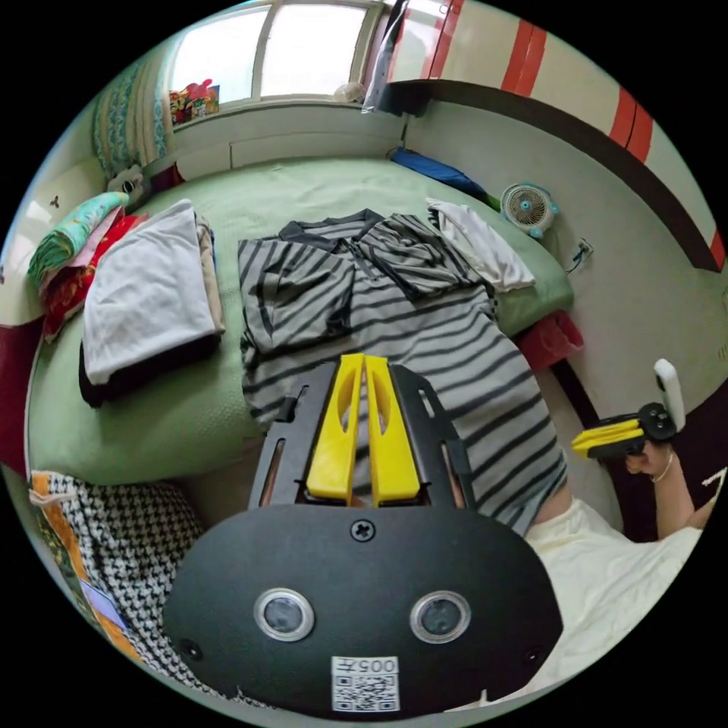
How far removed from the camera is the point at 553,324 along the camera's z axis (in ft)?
2.28

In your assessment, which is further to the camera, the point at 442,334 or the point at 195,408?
the point at 442,334

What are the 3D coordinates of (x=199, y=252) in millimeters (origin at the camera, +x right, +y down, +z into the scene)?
(-277, -192, 254)

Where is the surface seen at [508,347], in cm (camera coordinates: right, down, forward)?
(21.8, -3.4, 28.9)

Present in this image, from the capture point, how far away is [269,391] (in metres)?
0.26

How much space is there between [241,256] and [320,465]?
429mm

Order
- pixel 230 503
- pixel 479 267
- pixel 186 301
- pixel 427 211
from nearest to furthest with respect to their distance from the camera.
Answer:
pixel 186 301 < pixel 479 267 < pixel 230 503 < pixel 427 211

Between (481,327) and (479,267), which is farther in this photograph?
(479,267)

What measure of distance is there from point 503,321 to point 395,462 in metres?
0.48

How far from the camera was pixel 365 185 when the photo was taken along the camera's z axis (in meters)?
0.63

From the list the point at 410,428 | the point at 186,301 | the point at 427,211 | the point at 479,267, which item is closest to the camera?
the point at 410,428

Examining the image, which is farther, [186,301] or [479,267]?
[479,267]

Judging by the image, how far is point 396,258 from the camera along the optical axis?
0.40 m

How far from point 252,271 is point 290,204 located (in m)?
0.33

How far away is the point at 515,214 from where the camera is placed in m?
0.69

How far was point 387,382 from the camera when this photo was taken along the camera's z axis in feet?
0.34

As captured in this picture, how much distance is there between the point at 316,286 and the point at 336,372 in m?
0.28

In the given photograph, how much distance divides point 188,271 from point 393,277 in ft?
1.13

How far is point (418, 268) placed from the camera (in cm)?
38.4

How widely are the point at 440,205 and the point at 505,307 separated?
1.018ft

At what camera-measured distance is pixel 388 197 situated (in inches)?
22.81

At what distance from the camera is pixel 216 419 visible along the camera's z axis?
23.8 cm

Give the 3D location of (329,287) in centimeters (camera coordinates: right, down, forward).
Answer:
(-6.4, -13.9, 34.0)
